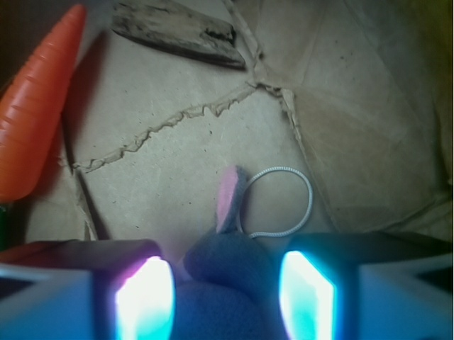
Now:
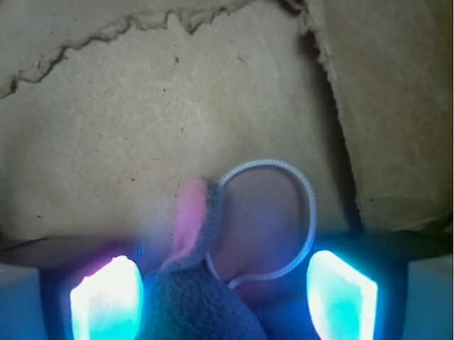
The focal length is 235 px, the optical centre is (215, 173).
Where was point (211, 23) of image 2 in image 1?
[228, 109]
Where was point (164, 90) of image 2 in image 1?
[204, 150]
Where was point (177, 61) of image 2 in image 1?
[211, 133]
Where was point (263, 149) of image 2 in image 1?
[266, 180]
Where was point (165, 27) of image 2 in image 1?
[203, 115]
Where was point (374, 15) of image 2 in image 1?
[334, 85]
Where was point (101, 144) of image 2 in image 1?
[172, 183]
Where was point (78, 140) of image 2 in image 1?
[159, 182]
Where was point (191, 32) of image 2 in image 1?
[217, 116]
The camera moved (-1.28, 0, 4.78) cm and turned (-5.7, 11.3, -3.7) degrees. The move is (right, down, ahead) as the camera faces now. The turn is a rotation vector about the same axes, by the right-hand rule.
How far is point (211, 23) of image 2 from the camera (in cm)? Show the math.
Same point in image 1: (228, 109)
Lens distortion: too large to triangulate
Estimated depth ~ 6.8 cm
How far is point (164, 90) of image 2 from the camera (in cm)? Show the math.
Same point in image 1: (204, 150)
Lens distortion: small
Corrected for the turn = (204, 150) rotated by (5.7, -11.3, 3.7) degrees = (158, 123)
Parallax in y = 123 - 90 = 33 px
Pixels from centre = 123 - 173 = -50 px
Depth = (focal length * move down - pixels from centre * move ahead) / parallax = (235 * 0 - (-50) * 4.78) / 33 = (0 - (-239)) / 33 = 239 / 33 = 7.2 cm
